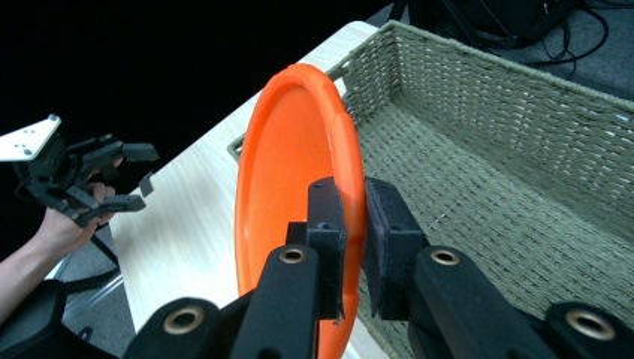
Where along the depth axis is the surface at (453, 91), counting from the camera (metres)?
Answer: around 0.393 metres
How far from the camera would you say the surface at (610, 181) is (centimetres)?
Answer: around 29.7 centimetres
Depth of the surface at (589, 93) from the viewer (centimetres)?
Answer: around 25.8 centimetres
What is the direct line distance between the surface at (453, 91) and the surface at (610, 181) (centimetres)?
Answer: around 17.8 centimetres
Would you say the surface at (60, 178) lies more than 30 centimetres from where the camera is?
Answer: yes
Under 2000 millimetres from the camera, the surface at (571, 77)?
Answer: yes
